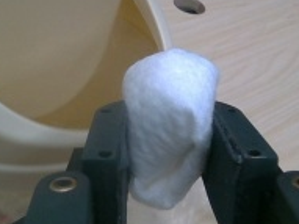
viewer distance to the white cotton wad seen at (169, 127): 9.1 cm
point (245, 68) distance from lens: 42.7 cm
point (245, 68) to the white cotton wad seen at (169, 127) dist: 35.8 cm
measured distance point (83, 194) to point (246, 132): 4.4 cm
